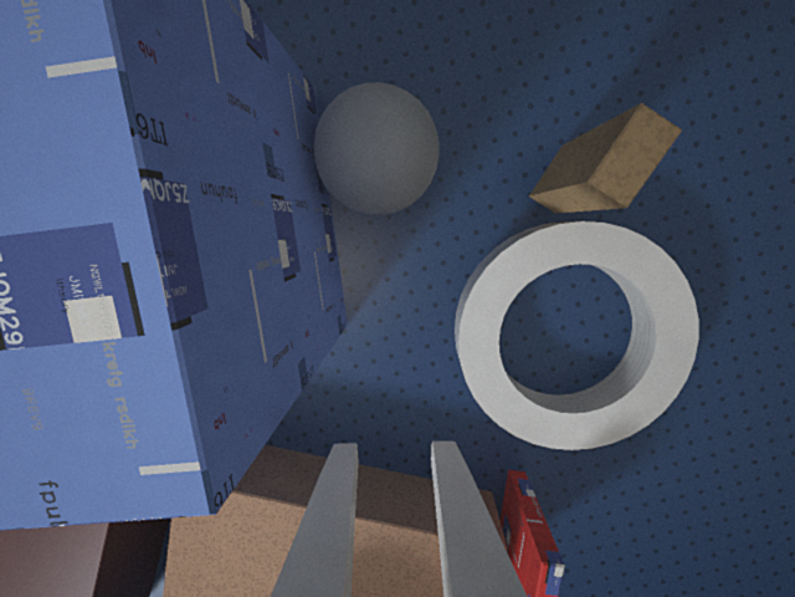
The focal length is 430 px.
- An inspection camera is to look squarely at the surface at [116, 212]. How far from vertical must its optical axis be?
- 0°
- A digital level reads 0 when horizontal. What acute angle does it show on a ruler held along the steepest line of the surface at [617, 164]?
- 0°
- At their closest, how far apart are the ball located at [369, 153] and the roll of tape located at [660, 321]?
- 0.046 m
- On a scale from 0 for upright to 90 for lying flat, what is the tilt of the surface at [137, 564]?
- 0°
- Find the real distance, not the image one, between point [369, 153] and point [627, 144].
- 0.092 m
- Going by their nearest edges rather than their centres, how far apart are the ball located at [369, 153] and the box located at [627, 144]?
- 0.050 m
